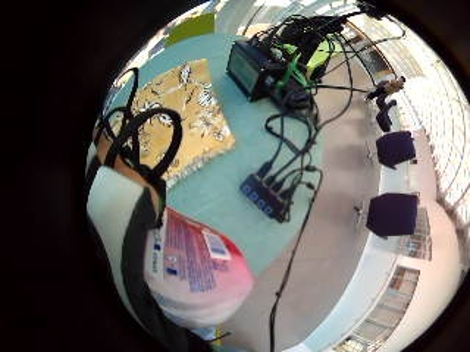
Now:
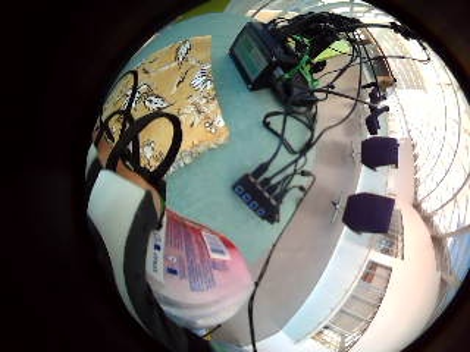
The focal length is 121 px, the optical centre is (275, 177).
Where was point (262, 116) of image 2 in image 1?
[263, 122]
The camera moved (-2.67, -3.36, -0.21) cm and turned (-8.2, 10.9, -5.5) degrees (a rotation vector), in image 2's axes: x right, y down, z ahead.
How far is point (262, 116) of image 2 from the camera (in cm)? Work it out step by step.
Same point in image 1: (263, 122)
Lens distortion: too large to triangulate
Estimated depth ~ 23.7 cm
